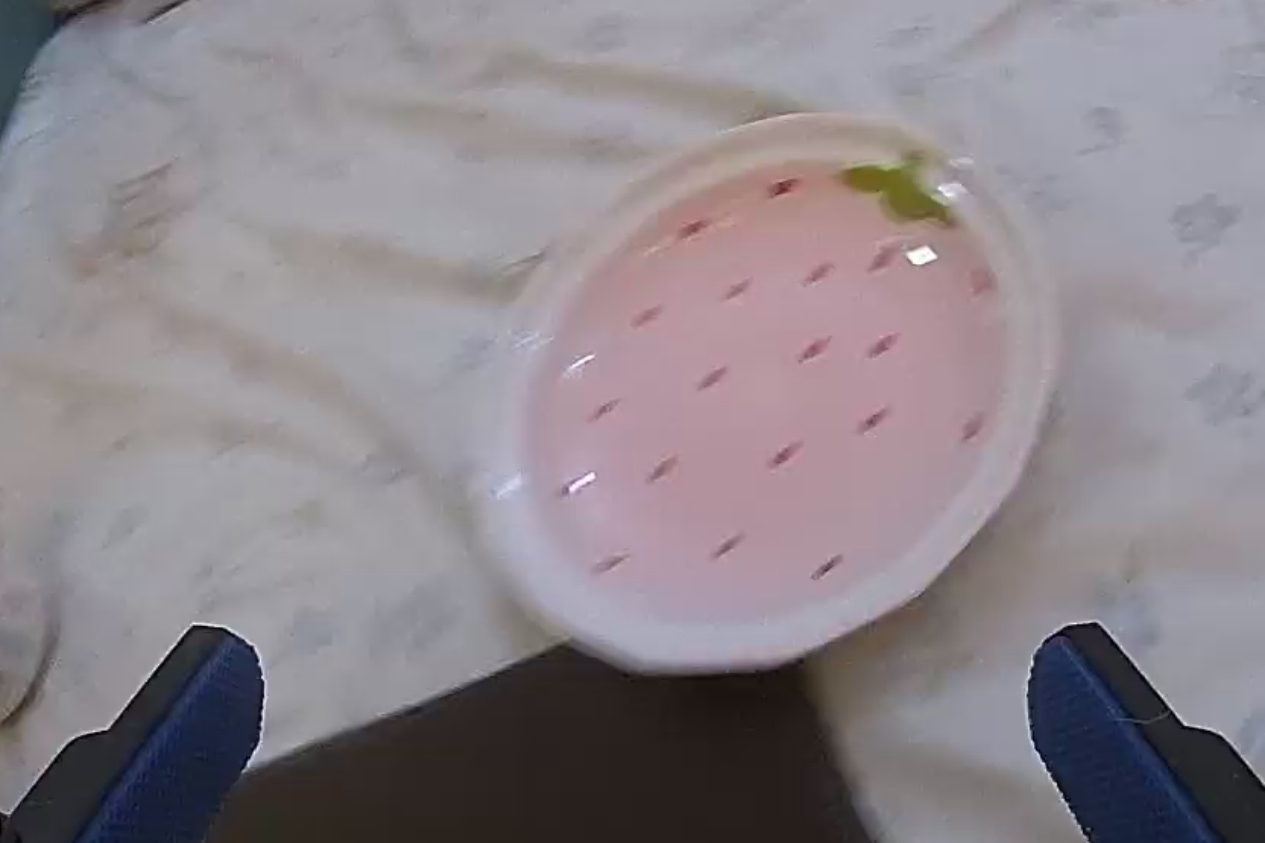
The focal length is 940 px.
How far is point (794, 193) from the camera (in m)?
0.335
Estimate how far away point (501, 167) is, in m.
0.428
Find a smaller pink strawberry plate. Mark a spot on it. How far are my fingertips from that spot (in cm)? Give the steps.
Where the fingertips would meet: pixel (651, 627), depth ~ 12.9 cm
Smaller pink strawberry plate: pixel (775, 415), depth ~ 30.2 cm
Ahead = object depth - fingertip depth = 30.2 - 12.9 = 17.3 cm
Right of the fingertips ~ 4.2 cm
Down from the fingertips ~ -2.1 cm
Distance = sqrt(ahead**2 + right**2 + down**2) = sqrt(17.3**2 + 4.2**2 + (-2.1)**2) = 17.9 cm
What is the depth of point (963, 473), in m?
0.249
